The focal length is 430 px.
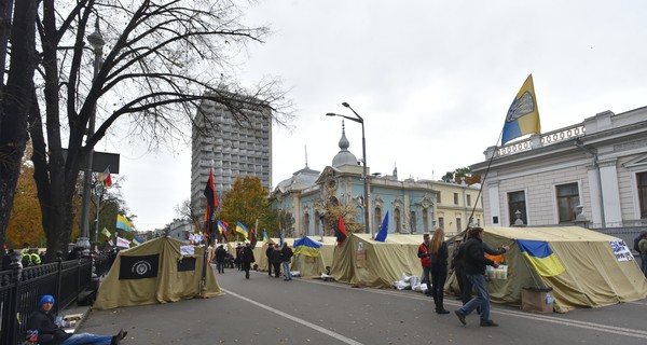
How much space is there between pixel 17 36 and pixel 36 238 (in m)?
41.7

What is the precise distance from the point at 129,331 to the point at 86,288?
6.34m

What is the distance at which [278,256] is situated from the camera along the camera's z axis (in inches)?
774

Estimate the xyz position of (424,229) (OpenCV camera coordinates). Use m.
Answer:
(13.77, 7.73, 58.31)

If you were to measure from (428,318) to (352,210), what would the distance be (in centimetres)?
4087

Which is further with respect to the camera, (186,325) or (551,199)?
(551,199)

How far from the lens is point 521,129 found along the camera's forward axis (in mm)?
11086

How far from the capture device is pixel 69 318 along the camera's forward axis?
8766 mm

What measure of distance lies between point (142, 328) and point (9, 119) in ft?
15.1

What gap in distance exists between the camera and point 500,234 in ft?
35.4

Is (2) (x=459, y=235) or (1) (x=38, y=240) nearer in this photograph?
(2) (x=459, y=235)

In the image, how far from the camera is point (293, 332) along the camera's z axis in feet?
25.0

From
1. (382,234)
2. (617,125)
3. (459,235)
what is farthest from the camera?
(617,125)

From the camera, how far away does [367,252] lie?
15945mm

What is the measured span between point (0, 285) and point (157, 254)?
7.27m

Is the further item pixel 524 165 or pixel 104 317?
pixel 524 165

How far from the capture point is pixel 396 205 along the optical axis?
5619 centimetres

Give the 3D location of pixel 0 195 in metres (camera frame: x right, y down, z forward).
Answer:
(-4.37, 0.31, 5.78)

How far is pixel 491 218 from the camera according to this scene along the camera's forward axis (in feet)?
89.9

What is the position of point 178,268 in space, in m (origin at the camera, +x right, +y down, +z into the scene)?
(-4.21, 2.80, 12.38)

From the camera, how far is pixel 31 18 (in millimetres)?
6461

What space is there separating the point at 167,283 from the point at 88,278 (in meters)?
3.50

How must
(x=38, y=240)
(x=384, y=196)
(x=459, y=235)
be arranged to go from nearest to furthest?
(x=459, y=235), (x=38, y=240), (x=384, y=196)
